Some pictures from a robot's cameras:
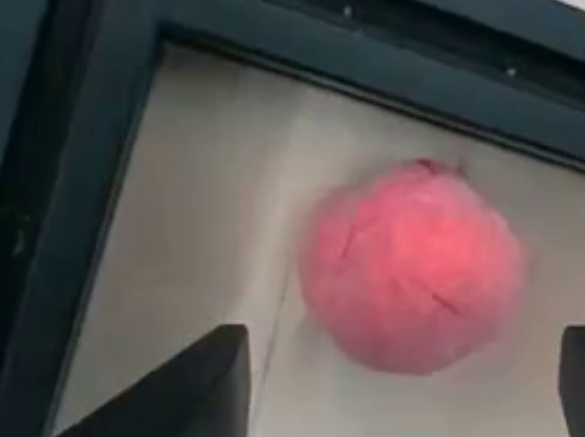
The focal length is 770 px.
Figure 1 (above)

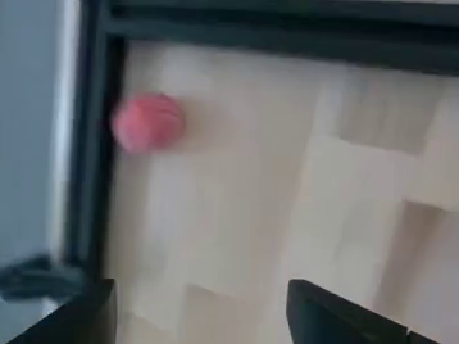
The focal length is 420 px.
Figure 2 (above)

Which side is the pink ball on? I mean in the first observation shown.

Right

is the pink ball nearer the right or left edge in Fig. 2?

Left

